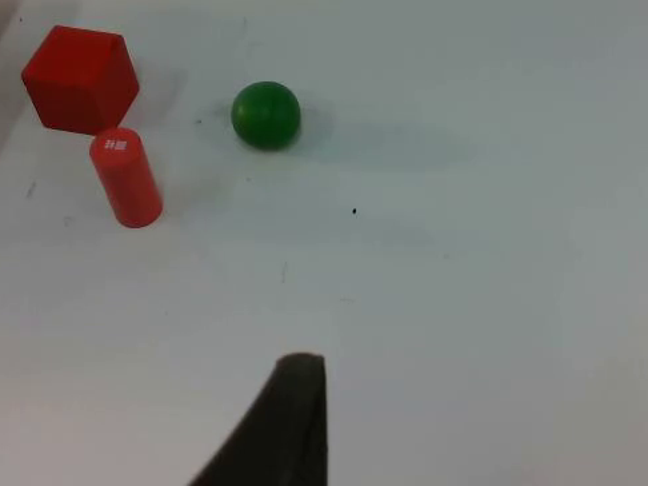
Question: Select the object that is smaller in real life: the green ball or the red cube at 78,78.
Answer: green ball

Question: To get to the red cylinder in this view, which way must the green ball slide, left or right?
Answer: left

Question: Getting the red cube at 78,78 to the green ball means moving it which way on screen, right or left?
Answer: right

Question: So the gripper opens to 10 millimeters. Is the red cylinder narrow enough for it? Answer yes or no.
Answer: no

Question: In the photo, compared with the red cube at 78,78, is the red cylinder down or up?
Answer: down

